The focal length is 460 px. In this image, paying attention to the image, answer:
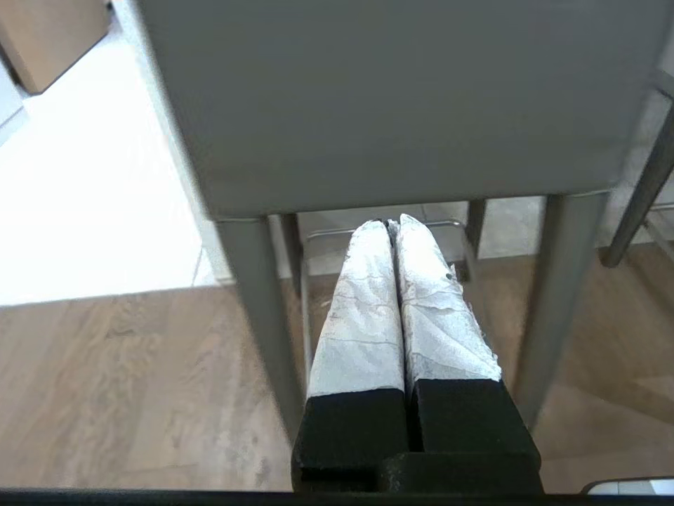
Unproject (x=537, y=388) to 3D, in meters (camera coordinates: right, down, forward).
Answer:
(0.271, 0.182, 0.603)

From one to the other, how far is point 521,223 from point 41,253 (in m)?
1.300

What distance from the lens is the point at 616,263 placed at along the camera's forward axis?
3.385 feet

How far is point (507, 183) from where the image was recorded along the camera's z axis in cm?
39.3

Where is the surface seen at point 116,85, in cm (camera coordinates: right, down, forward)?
(-102.8, -78.1, 214.3)

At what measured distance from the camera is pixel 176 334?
3.308ft

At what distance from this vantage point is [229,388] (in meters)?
0.897

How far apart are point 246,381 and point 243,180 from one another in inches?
24.20

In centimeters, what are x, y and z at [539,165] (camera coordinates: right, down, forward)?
(17.2, -7.4, 38.1)

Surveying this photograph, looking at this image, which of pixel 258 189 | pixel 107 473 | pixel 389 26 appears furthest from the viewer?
pixel 107 473

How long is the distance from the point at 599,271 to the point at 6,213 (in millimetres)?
1683

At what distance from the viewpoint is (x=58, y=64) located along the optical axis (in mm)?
2293

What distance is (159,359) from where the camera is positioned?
0.965 metres

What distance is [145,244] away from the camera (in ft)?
4.117

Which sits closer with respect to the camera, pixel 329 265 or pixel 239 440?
pixel 239 440

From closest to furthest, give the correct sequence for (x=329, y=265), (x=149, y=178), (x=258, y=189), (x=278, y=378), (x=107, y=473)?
(x=258, y=189)
(x=278, y=378)
(x=107, y=473)
(x=329, y=265)
(x=149, y=178)

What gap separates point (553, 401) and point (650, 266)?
469 millimetres

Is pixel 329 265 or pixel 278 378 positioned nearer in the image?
pixel 278 378

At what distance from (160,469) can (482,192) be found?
2.397 ft

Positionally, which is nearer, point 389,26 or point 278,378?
point 389,26

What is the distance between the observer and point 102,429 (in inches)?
33.75

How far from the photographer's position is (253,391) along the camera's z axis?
2.910ft

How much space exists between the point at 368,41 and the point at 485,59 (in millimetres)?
85
